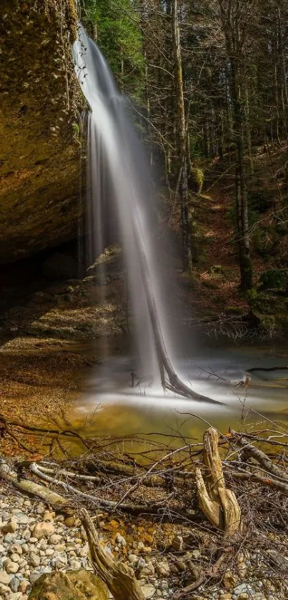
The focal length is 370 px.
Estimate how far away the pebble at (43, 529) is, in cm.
257.2
